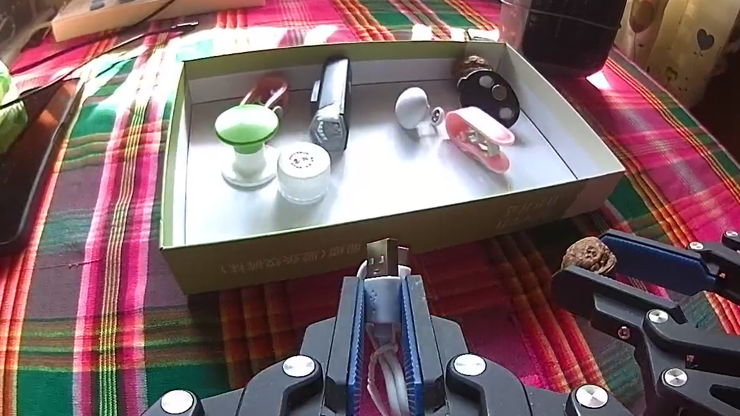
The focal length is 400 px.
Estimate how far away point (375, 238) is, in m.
0.164
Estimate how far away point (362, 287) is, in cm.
11.2
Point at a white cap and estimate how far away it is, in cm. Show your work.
Location: (303, 163)
Edges: (303, 142), (303, 204)
Apparent size = 204 − 142 = 62 px
Actual size ≈ 3.2 cm
Distance = focal length × actual size ÷ apparent size = 400 × 3.2 ÷ 62 = 20.6 cm
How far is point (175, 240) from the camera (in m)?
0.155
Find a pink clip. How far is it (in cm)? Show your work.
Location: (471, 128)
Edges: (446, 112), (507, 155)
Apparent size = √((507 − 446)² + (155 − 112)²) = 75 px
Actual size ≈ 4.6 cm
Distance = focal length × actual size ÷ apparent size = 400 × 4.6 ÷ 75 = 24.5 cm
